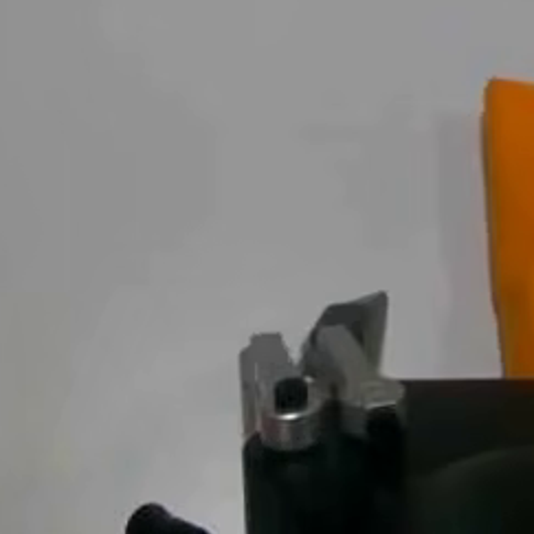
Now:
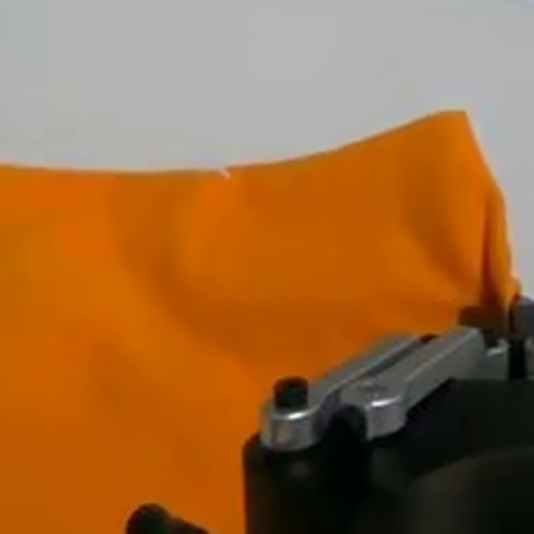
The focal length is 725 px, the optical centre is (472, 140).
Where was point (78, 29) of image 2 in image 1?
out of view
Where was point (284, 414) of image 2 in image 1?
on the gripper
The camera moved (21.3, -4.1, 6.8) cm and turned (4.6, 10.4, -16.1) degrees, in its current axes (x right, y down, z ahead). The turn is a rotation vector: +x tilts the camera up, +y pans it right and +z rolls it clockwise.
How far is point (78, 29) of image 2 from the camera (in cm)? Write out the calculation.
In image 1: out of view, so can't triangulate
Estimated depth ≈ 36.1 cm
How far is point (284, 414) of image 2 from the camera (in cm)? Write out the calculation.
In image 1: it moves with the camera, so can't triangulate
Estimated depth ≈ 15.5 cm
